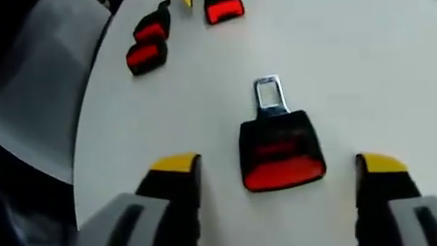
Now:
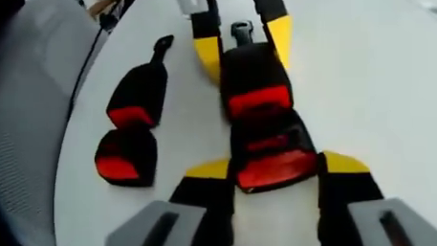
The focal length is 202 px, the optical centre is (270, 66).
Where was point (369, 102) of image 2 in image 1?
[299, 5]
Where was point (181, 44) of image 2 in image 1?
[178, 2]
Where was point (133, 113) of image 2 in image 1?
[154, 30]
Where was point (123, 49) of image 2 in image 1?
[132, 16]
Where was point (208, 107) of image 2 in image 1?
[201, 23]
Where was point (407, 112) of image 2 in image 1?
[326, 7]
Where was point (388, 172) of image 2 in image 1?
[310, 33]
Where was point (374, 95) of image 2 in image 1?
[302, 2]
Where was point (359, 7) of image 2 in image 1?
out of view
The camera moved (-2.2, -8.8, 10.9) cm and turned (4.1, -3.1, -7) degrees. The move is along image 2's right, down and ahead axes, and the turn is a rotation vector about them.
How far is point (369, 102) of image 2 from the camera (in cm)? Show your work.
Same point in image 1: (299, 5)
Lens distortion: too large to triangulate
Depth ≈ 15.4 cm
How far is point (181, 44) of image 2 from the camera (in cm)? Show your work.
Same point in image 1: (178, 2)
Lens distortion: too large to triangulate
Depth ≈ 25.2 cm
